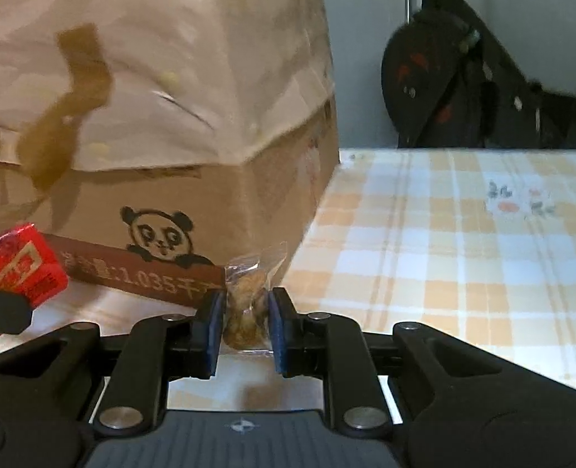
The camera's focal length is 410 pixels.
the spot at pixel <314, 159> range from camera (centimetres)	29
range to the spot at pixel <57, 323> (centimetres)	23
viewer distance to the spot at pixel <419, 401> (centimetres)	7
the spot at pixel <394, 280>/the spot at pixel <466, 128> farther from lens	spot at pixel <466, 128>
